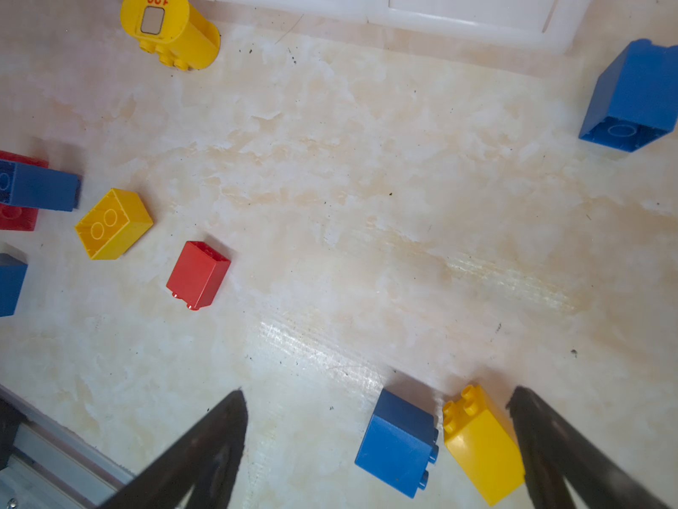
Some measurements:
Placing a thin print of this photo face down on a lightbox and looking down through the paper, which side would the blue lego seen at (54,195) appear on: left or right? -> right
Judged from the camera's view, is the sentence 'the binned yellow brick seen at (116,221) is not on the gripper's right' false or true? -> true
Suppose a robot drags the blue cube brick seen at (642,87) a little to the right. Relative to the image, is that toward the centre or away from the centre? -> away from the centre
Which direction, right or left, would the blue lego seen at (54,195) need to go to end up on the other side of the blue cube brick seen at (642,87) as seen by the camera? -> right
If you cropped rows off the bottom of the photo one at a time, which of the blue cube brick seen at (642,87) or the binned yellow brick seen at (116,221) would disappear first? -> the binned yellow brick
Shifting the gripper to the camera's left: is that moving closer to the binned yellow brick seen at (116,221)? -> yes
